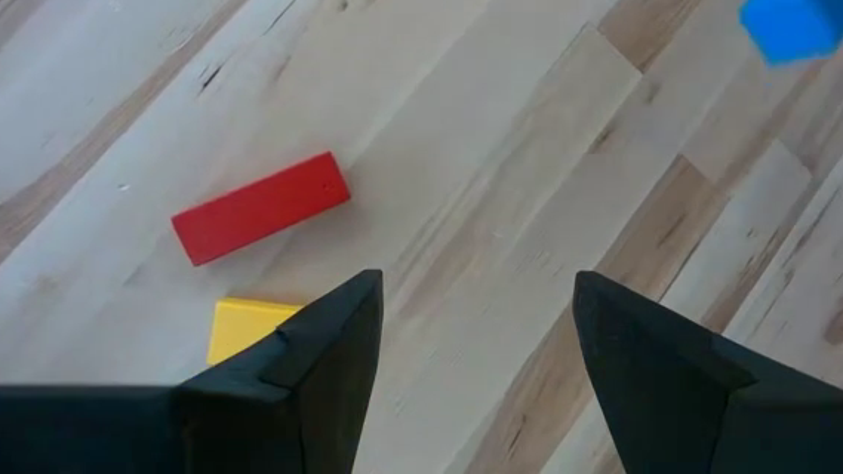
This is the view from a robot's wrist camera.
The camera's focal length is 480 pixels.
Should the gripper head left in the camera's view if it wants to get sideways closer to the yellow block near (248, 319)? yes
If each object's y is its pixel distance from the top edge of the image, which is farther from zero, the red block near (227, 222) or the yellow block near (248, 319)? the yellow block
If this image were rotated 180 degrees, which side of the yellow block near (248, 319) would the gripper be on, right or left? left
